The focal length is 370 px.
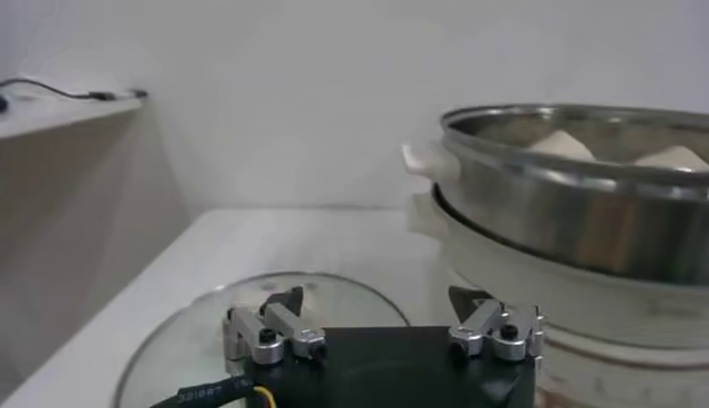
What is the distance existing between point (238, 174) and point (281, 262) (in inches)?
9.50

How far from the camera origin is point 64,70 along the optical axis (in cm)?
62.5

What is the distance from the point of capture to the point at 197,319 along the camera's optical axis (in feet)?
1.367

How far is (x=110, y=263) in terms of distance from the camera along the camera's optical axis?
0.768 m

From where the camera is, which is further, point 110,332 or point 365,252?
point 365,252

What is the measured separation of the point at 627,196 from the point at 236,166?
614mm

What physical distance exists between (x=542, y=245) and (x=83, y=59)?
754mm

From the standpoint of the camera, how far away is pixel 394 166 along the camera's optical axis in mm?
674

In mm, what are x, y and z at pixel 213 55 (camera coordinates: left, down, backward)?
(243, -254, -608)

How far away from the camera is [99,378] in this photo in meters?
0.344

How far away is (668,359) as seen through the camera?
25.0cm

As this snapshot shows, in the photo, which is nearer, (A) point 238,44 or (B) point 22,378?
(A) point 238,44

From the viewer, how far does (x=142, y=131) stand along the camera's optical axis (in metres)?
0.661

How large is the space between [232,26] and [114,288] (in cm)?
61.2

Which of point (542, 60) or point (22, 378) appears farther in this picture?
point (22, 378)

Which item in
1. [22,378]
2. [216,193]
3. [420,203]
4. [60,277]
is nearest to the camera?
[420,203]

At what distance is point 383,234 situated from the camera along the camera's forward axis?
2.001 feet

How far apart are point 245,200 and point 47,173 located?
38.2cm

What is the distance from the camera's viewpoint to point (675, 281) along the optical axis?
0.222 meters

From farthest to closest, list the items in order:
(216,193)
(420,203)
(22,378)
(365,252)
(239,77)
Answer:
(22,378) → (216,193) → (239,77) → (365,252) → (420,203)

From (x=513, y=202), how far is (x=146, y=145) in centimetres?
65.9

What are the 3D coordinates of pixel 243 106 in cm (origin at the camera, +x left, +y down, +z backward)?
(20.3, -17.7, -64.0)

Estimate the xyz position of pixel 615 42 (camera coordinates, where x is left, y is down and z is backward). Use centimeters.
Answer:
(-41.4, -26.4, -57.9)
